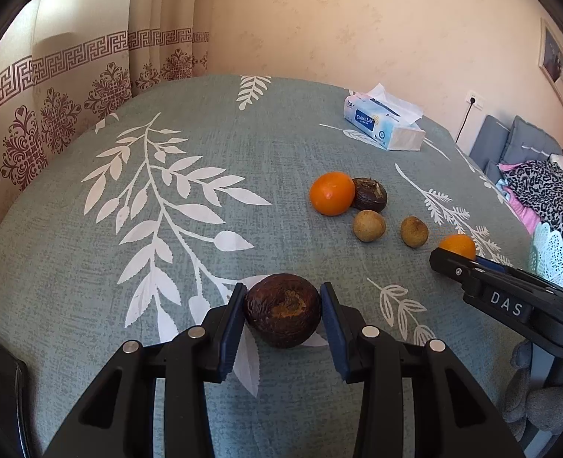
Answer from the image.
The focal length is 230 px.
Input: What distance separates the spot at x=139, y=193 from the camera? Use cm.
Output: about 18.1 cm
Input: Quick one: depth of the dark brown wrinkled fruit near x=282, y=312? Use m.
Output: about 0.099 m
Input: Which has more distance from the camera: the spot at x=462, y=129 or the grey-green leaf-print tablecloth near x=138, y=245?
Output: the spot at x=462, y=129
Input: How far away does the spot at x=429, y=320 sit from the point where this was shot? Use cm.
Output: about 13.5 cm
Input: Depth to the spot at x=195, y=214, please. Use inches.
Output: about 6.9 in
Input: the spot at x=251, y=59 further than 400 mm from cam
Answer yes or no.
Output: yes
